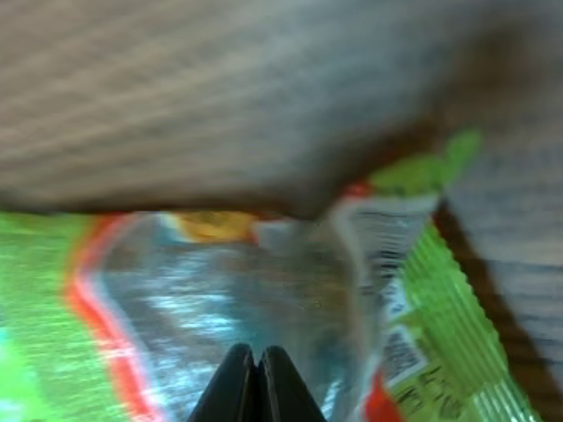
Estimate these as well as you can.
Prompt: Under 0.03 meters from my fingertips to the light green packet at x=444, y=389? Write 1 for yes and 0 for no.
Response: 0

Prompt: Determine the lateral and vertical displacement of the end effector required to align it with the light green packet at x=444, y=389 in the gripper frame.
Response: right 0.049 meters, then down 0.027 meters

